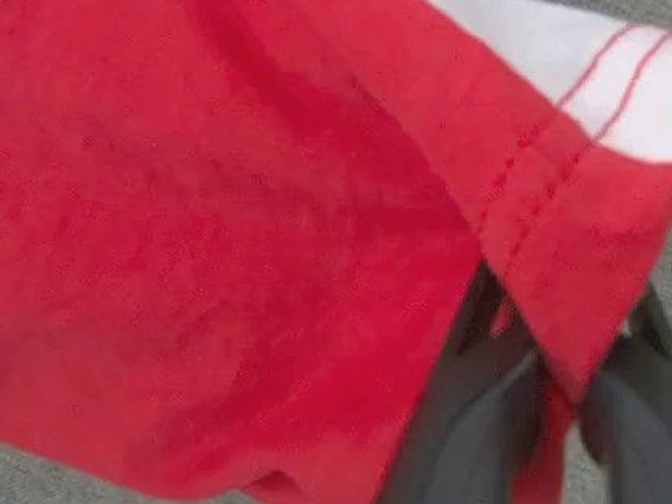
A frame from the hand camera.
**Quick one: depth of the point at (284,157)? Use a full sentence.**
The depth of the point at (284,157) is 15.7 cm.

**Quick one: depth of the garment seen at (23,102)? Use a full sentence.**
The depth of the garment seen at (23,102) is 17.5 cm.

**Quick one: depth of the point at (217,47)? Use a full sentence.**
The depth of the point at (217,47) is 16.1 cm.

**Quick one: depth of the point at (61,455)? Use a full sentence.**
The depth of the point at (61,455) is 18.4 cm.

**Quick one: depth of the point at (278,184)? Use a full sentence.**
The depth of the point at (278,184) is 16.0 cm.

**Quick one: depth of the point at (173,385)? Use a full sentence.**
The depth of the point at (173,385) is 17.2 cm.

